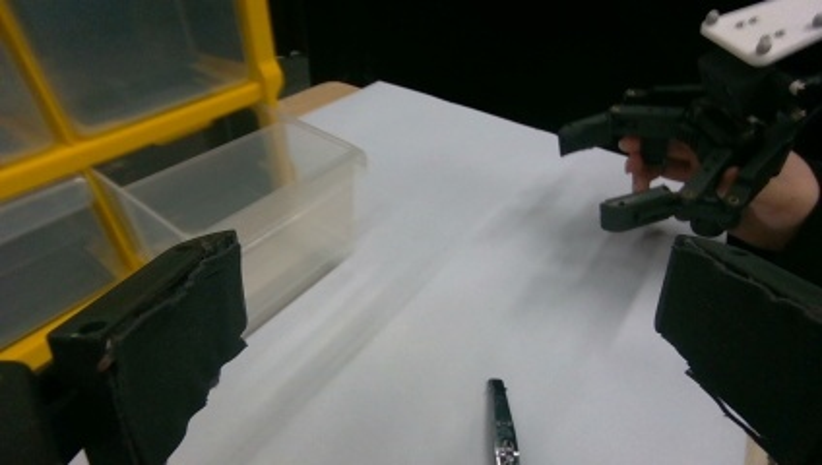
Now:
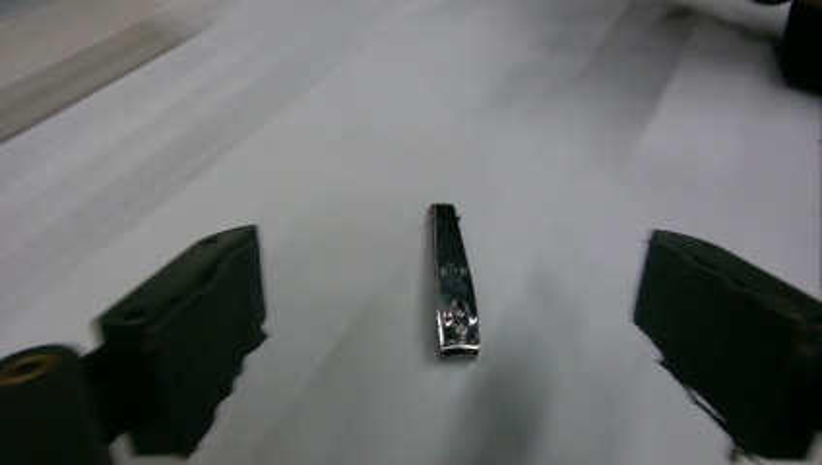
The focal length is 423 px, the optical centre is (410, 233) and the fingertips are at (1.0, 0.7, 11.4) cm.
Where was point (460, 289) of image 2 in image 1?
[508, 434]
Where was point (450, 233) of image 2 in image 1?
[501, 399]
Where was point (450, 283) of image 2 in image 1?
[502, 431]
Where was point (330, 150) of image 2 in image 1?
[427, 340]
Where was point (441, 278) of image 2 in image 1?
[497, 426]
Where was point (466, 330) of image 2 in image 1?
[512, 458]
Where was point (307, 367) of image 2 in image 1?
out of view
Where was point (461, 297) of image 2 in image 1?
[509, 439]
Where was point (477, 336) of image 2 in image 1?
[519, 463]
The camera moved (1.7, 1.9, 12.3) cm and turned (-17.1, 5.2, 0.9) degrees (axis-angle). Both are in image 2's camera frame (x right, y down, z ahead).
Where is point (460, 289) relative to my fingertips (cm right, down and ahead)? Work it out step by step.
Match in image 1: (508, 434)
Lens distortion: small
Without the rotation = (508, 434) rotated by (17.1, -5.2, -0.9) degrees = (463, 292)
Shift in x = 463 - 460 = 3 px, too small to triangulate
Estimated depth ≈ 12.7 cm
Right of the camera = (x - centre x) × depth / focal length = (460 - 410) × 12.7 / 423 = 1.5 cm
Down from the camera = (y - centre y) × depth / focal length = (289 - 233) × 12.7 / 423 = 1.7 cm
From the fingertips = (right, down, depth) - fingertips = (1.5, 1.7, 12.7) - (1.0, 0.7, 11.4) = (0.5, 1.0, 1.3) cm
Is that point where the fingertips would close? maybe
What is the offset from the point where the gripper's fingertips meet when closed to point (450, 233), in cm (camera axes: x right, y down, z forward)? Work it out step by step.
Match in image 1: (501, 399)
Lens distortion: small, but the parallax is too slight for a reliable depth
Estimated depth ≈ 14.1 cm
Right of the camera = (x - centre x) × depth / focal length = (450 - 410) × 14.1 / 423 = 1.3 cm
Down from the camera = (y - centre y) × depth / focal length = (233 - 233) × 14.1 / 423 = 0.0 cm
From the fingertips = (right, down, depth) - fingertips = (1.3, 0.0, 14.1) - (1.0, 0.7, 11.4) = (0.3, -0.7, 2.7) cm
Is that point where the fingertips would close? no
